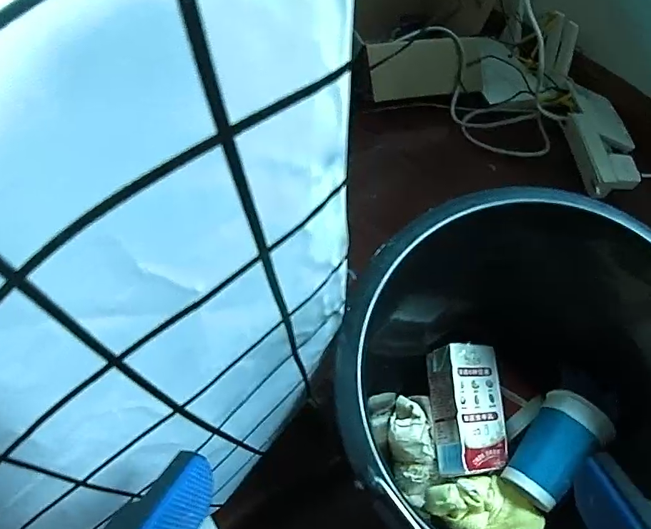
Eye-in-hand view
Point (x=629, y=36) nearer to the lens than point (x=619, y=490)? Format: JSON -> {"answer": false}
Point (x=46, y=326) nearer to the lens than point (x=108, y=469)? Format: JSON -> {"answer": true}
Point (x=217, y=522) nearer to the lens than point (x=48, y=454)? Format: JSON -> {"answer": false}
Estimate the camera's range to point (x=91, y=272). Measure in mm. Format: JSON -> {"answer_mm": 75}
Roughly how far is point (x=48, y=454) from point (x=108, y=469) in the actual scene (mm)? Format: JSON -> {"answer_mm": 33}
